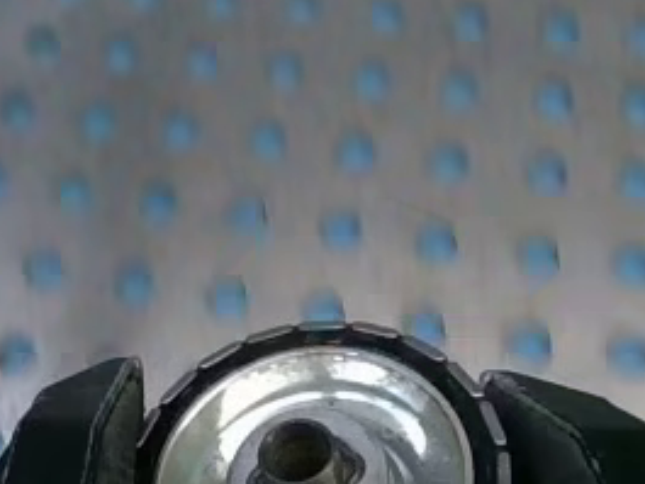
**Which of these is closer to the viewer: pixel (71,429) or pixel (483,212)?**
Pixel (71,429).

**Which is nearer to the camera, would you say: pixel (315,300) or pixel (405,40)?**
Pixel (315,300).

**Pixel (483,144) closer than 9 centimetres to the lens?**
No.

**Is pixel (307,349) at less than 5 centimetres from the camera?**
No.

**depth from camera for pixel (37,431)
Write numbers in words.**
Eight centimetres.

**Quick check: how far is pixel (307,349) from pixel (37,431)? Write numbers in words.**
Three centimetres.

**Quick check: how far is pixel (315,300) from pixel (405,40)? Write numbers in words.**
Six centimetres.

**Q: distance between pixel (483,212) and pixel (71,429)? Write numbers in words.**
Ten centimetres.

